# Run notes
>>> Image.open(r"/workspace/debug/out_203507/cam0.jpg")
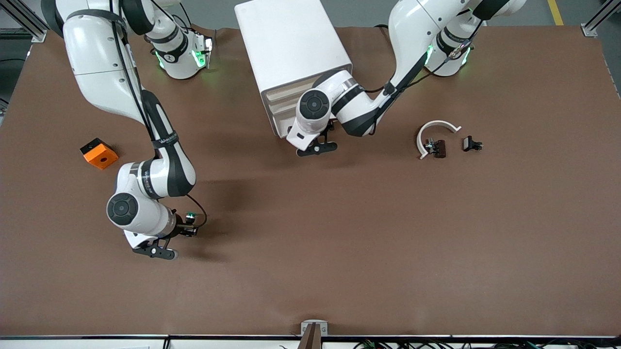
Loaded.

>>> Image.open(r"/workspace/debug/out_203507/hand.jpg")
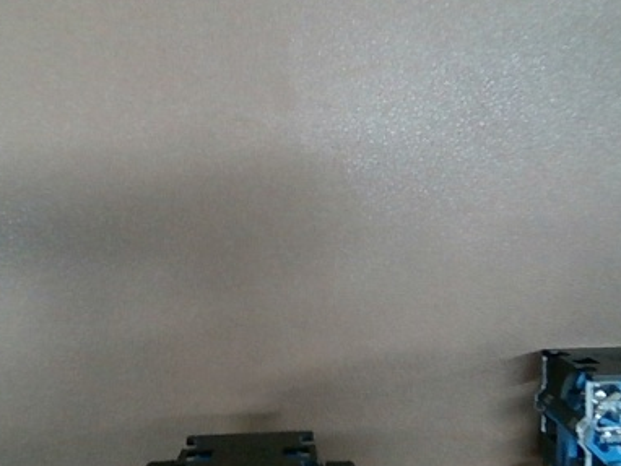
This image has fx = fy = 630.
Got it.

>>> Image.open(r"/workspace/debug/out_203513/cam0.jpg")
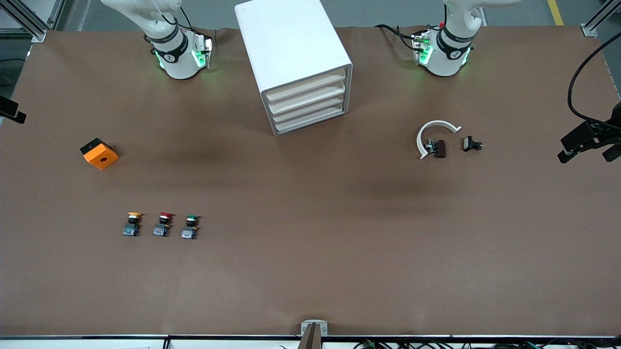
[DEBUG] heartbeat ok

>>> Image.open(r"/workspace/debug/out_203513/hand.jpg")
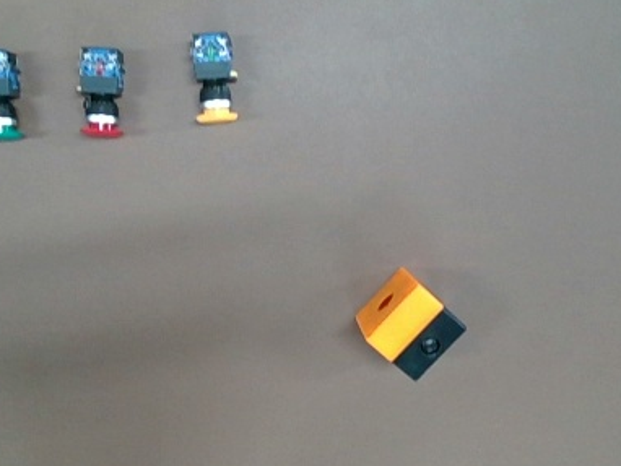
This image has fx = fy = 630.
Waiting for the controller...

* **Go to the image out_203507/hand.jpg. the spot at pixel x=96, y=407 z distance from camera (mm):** 175
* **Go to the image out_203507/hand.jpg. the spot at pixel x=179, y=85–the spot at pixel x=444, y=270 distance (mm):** 87
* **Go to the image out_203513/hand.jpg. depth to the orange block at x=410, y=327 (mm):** 579
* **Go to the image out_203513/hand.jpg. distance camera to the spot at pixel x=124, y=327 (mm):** 636
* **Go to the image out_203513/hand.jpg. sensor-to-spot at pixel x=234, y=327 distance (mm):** 645
